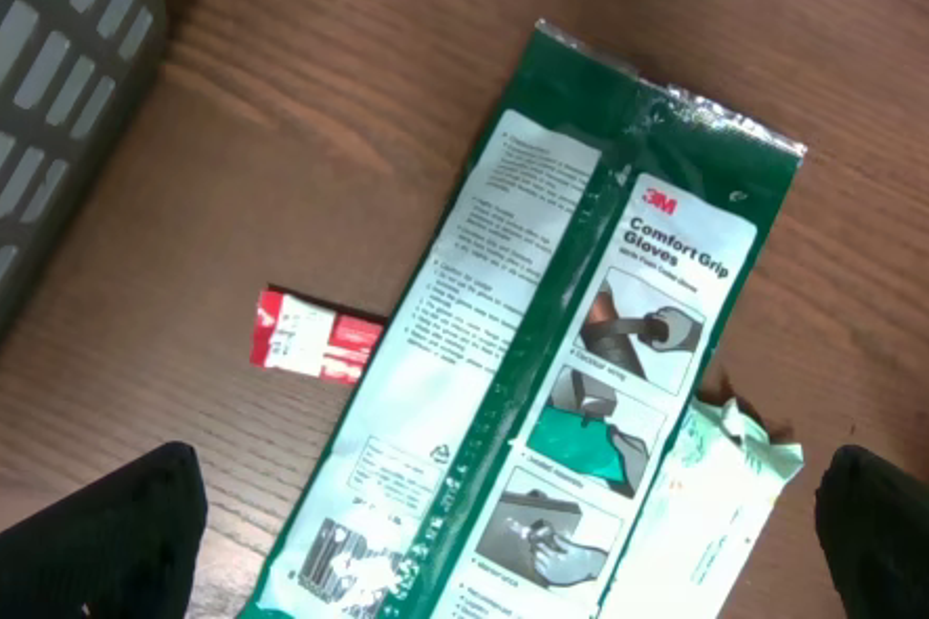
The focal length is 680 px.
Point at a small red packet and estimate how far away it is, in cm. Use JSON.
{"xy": [317, 338], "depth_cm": 30.4}
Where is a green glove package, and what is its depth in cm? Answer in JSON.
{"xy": [470, 504], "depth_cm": 28.4}
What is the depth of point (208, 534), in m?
0.294
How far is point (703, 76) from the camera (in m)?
0.348
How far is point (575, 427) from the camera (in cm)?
28.9
